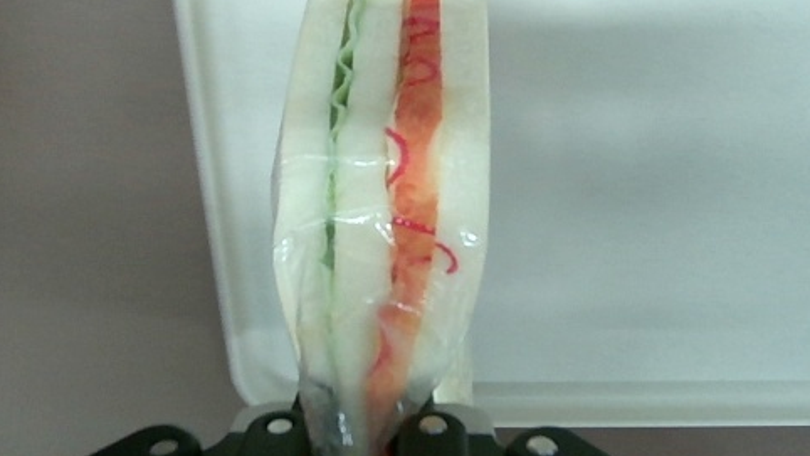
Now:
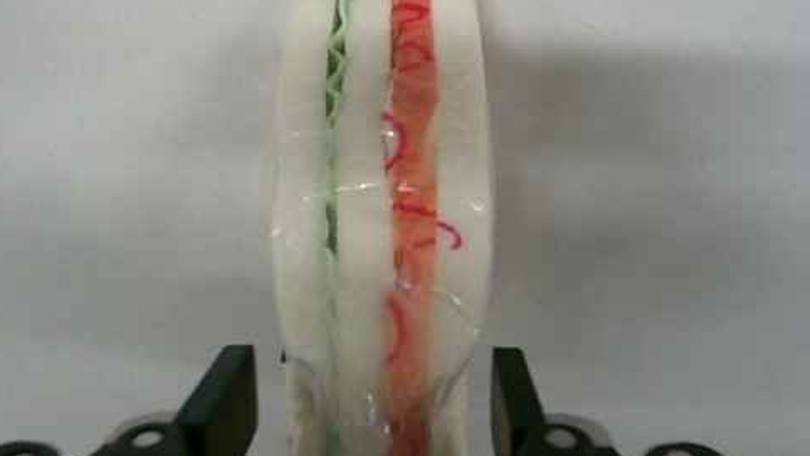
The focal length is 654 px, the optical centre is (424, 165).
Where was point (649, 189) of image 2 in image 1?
[801, 131]
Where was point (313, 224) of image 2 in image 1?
moved
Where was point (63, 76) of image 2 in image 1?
hidden
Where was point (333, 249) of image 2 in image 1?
moved
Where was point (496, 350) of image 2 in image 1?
on the gripper
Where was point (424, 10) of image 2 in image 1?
moved
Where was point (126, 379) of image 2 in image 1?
hidden
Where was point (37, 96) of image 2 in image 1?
hidden
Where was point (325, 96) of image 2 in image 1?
moved
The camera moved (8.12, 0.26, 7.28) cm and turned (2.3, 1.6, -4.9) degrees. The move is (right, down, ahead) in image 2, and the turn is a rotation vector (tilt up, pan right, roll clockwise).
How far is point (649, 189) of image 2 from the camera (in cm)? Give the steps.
In image 1: (801, 131)
Lens distortion: small
Without the rotation = (801, 131) rotated by (-2.3, -1.6, 4.9) degrees = (777, 189)
Shift in x = 777 - 649 = 128 px
Pixels from centre = 777 - 424 = 353 px
Depth = (focal length · move right - pixels from centre · move ahead) / shift = (654 · 8.12 - 353 · 7.28) / 128 = (5310.48 - 2569.84) / 128 = 2740.64 / 128 = 21.4 cm
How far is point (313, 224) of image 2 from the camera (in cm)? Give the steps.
In image 1: it moved, so can't triangulate
Depth ≈ 14.2 cm
